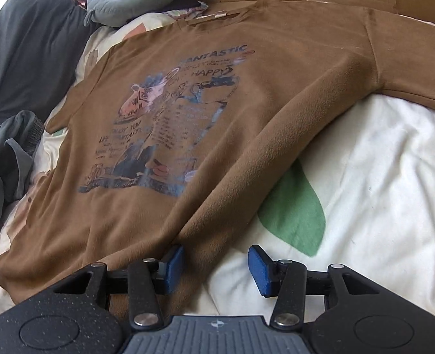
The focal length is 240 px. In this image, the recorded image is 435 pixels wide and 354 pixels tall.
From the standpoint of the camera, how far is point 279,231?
0.160m

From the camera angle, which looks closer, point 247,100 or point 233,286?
point 233,286

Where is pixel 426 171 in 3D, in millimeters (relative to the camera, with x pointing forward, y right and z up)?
(130, 158, 8)

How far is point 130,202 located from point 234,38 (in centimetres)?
28.0

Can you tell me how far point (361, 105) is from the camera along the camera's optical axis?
7.26 inches

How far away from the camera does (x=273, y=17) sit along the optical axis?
0.325 m

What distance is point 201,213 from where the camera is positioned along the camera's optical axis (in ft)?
0.494

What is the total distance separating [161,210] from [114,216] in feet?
0.192

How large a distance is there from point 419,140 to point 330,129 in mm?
81

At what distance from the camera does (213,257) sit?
0.155 meters

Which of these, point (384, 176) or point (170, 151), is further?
point (170, 151)

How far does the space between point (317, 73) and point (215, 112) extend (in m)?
0.116

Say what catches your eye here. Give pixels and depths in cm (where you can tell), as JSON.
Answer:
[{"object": "dark pillow", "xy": [18, 52]}, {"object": "grey neck pillow", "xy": [131, 1], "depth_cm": 47.6}]

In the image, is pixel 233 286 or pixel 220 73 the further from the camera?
pixel 220 73

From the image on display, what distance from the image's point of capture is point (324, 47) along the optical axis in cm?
23.4

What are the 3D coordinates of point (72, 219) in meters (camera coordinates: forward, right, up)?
(0.253, -0.179, -0.048)

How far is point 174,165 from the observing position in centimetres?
22.6

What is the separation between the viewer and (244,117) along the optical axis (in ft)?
0.712
